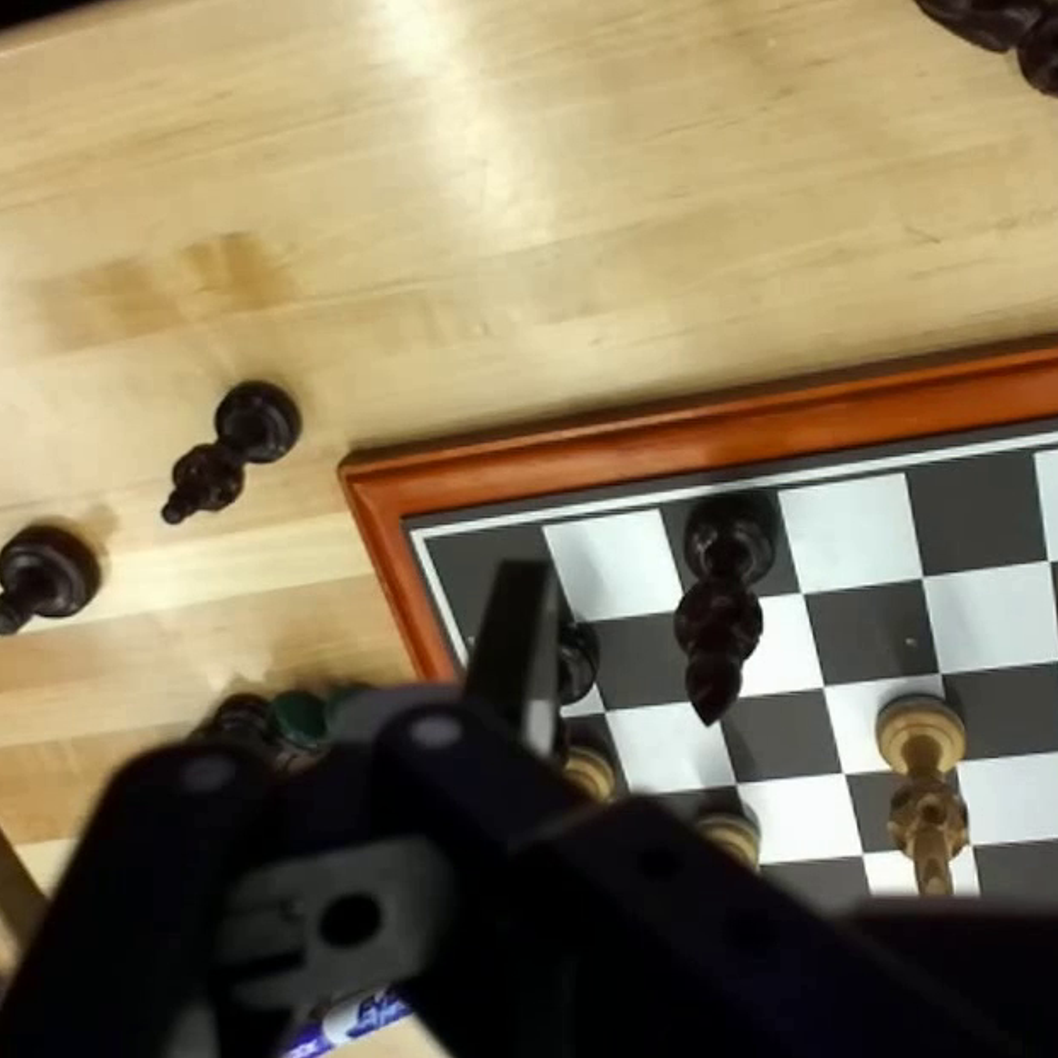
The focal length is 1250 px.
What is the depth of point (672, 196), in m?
0.375
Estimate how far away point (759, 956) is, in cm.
8.1
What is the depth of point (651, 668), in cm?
43.6
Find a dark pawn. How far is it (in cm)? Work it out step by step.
Pixel: (46, 563)
Endpoints: (22, 531), (48, 618)
Size in pixels = sqrt((48 - 22)^2 + (618 - 531)^2) = 91 px
Actual size: about 3.4 cm
Distance from the camera = focal length * actual size / size in pixels = 1250 * 3.4 / 91 = 46.7 cm
